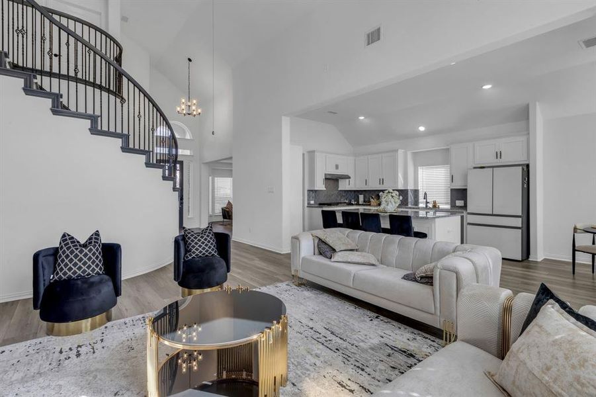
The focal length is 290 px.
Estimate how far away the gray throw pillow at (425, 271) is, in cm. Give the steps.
Endpoints: (415, 272), (434, 272)
Physical size ≈ 17.5 cm
Apparent size = 434 − 415 = 19 px
Depth = focal length × physical size / apparent size = 290 × 17.5 / 19 = 267.1 cm
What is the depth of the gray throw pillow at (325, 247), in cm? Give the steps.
Endpoints: (317, 239), (335, 252)
Physical size ≈ 28.5 cm
Apparent size = √((335 − 317)² + (252 − 239)²) = 22 px
Depth = focal length × physical size / apparent size = 290 × 28.5 / 22 = 375.7 cm
